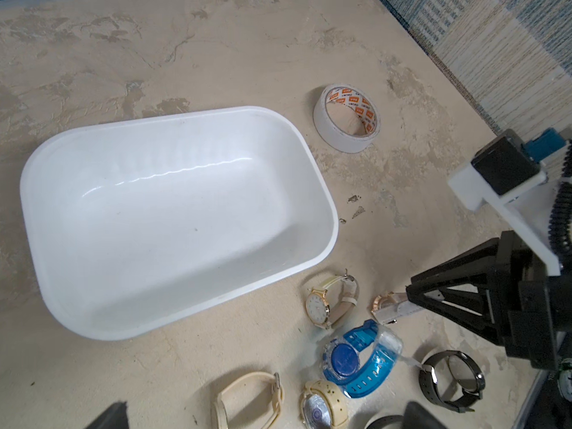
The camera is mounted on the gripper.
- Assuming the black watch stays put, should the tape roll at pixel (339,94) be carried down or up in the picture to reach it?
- Down
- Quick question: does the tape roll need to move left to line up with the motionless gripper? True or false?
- True
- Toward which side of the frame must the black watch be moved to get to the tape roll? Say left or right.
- Left
